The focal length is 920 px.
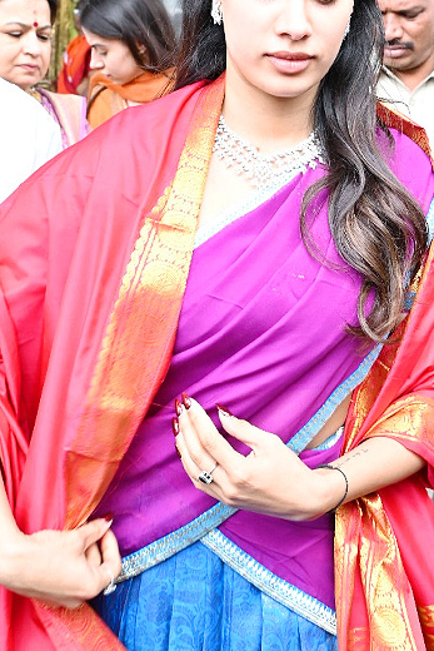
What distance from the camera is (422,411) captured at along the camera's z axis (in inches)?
52.8

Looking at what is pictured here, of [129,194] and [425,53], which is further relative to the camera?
[425,53]

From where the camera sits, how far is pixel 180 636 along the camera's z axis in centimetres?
133

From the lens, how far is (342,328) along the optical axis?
1.29 metres

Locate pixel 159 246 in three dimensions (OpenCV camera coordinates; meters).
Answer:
(-0.08, -0.11, 1.26)

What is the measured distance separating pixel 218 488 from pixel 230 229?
37cm

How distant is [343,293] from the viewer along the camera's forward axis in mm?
1288

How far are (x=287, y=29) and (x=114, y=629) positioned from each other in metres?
0.89

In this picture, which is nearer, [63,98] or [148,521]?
[148,521]

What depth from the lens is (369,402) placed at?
1394 mm

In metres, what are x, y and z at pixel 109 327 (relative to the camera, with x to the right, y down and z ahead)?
(-0.14, 0.00, 1.24)

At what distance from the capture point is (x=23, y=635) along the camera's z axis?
125 centimetres

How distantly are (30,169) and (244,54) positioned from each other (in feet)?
2.37

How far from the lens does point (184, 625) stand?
4.36ft

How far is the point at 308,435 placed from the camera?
4.39ft

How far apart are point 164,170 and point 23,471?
1.53 ft

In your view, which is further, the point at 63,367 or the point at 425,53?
the point at 425,53

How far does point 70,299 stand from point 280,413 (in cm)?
33

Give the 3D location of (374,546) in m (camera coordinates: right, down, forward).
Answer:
(0.23, 0.32, 1.35)

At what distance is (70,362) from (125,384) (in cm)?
8

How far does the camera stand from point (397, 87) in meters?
2.61
